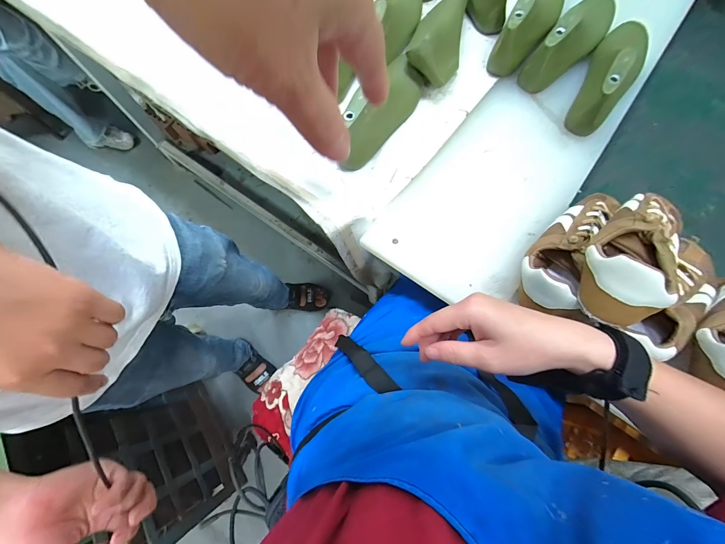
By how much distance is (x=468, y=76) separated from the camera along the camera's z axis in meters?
0.58

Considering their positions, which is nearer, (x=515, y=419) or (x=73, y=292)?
(x=73, y=292)

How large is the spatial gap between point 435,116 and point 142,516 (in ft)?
2.36

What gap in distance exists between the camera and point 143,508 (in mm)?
362

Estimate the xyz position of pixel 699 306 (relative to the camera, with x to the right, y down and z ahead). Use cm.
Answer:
(42.1, 4.3, 38.1)

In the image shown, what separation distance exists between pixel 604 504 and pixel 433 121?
0.55 metres

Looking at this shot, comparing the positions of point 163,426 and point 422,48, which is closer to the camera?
point 422,48

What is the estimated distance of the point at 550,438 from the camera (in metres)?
0.44

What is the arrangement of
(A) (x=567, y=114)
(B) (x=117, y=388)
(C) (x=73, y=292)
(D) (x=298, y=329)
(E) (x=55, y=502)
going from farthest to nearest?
1. (D) (x=298, y=329)
2. (A) (x=567, y=114)
3. (B) (x=117, y=388)
4. (E) (x=55, y=502)
5. (C) (x=73, y=292)

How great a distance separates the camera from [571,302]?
381mm

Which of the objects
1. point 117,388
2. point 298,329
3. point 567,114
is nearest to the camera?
point 117,388

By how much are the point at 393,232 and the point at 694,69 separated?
0.84m

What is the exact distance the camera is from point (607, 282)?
35.9 centimetres

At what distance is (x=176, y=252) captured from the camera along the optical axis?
48.2 centimetres

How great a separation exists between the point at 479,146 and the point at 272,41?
524mm

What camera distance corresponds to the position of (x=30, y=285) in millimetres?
207

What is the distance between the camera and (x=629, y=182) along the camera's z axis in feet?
1.94

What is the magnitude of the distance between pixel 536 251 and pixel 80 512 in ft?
2.07

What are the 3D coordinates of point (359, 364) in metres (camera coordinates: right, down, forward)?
(-0.004, 0.116, 0.381)

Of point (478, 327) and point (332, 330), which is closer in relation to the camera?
point (478, 327)

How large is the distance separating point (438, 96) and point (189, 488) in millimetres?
1032

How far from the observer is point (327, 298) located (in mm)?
1202

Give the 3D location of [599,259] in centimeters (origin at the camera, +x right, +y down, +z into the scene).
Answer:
(27.4, -1.4, 35.2)
